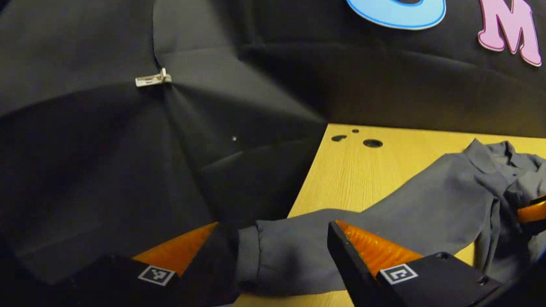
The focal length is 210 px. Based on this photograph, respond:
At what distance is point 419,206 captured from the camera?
26.7cm

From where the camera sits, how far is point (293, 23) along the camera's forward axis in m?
0.435

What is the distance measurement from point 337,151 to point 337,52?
0.949ft

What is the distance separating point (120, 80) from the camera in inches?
13.50

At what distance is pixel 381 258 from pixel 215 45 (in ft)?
1.983

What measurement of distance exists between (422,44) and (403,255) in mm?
556

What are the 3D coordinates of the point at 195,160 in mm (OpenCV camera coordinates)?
(-223, 26, 575)

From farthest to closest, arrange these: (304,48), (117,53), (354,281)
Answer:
(304,48), (117,53), (354,281)

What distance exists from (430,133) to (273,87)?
523 millimetres

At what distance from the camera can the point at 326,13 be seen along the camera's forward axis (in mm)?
392

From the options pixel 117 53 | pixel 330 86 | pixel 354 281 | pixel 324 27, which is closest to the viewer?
pixel 354 281

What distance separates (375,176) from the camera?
37.9 centimetres

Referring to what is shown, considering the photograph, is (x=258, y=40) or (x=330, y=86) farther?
(x=330, y=86)

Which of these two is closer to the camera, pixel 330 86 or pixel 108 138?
pixel 108 138

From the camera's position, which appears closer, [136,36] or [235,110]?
[136,36]

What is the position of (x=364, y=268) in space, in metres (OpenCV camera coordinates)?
(0.044, 0.066, 0.081)

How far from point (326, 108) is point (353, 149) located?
20.1 centimetres

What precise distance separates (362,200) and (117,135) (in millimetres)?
503

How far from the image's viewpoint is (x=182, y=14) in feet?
1.327

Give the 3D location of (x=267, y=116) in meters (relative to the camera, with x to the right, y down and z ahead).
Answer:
(-0.017, -0.126, 0.619)

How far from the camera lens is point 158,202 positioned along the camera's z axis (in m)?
0.452

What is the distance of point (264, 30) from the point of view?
1.528 ft

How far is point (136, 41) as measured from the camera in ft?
1.160
